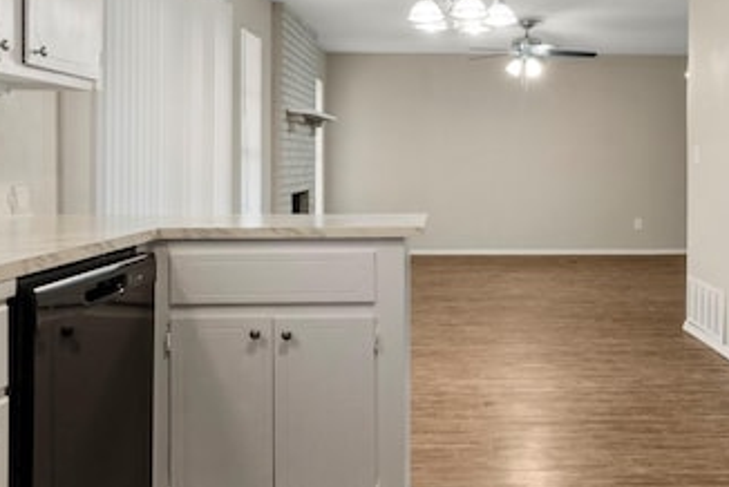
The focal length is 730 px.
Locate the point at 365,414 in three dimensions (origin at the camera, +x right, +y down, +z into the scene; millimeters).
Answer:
(15, 483, 2205)

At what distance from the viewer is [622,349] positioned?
4405mm

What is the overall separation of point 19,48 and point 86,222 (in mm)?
591

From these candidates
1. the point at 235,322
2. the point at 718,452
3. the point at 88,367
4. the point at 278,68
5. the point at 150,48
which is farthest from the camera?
the point at 278,68

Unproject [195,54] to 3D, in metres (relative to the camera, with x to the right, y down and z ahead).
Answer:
(-1.01, -1.16, 4.55)

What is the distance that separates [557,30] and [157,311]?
20.3 feet

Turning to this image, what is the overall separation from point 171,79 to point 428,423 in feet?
7.66

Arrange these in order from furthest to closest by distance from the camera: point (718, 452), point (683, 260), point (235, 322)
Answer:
point (683, 260) > point (718, 452) > point (235, 322)

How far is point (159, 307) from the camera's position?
2.21m

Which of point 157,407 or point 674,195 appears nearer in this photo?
point 157,407

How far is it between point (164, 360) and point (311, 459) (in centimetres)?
50

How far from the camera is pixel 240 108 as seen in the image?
18.0 ft

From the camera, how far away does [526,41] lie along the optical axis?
680 centimetres

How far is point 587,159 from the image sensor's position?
8.98m

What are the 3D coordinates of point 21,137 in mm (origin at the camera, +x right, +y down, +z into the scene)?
(-1125, -367, 2608)

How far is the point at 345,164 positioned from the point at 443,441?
6.50 m

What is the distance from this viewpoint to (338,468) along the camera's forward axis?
2232mm

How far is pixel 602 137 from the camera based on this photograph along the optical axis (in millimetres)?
8921

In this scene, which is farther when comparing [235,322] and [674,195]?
[674,195]

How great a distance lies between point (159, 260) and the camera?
7.23 ft

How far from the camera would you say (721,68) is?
408 cm

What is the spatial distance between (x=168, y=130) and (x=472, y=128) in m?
5.55

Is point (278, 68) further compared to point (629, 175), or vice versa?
point (629, 175)
